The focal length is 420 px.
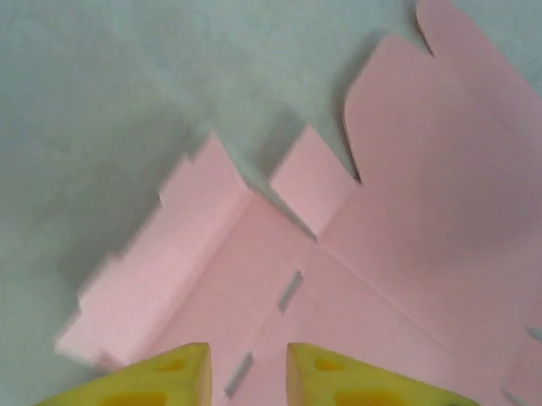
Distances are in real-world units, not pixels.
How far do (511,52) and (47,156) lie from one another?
0.962 ft

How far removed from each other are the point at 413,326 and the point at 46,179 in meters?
0.197

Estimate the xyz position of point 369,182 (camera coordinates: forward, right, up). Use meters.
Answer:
(0.233, 0.053, 0.011)

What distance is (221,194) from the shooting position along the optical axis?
0.198 meters

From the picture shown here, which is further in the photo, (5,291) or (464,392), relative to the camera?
(464,392)

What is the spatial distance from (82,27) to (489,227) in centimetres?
25.0

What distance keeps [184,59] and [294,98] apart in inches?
2.32

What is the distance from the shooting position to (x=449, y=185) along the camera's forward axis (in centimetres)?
25.6

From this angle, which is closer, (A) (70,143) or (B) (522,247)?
(A) (70,143)

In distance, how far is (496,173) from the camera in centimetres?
27.3

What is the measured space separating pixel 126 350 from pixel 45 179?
3.09 inches

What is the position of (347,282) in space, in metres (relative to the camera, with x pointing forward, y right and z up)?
(0.220, 0.039, -0.041)

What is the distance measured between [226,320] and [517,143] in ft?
0.733

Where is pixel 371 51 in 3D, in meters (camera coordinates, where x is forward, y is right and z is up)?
(0.244, 0.057, 0.086)

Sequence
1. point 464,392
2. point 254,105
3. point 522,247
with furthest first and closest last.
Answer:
point 522,247 → point 464,392 → point 254,105

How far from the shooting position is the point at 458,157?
0.262m

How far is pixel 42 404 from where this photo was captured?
0.208 feet

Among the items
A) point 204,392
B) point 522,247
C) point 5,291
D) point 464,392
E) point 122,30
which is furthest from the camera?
point 522,247

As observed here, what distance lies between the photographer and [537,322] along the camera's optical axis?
27.3 centimetres

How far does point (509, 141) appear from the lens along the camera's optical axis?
28.1cm

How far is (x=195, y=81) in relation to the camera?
199mm

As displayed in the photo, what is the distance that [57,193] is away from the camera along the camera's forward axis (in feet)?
0.553

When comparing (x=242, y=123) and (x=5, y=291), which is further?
(x=242, y=123)
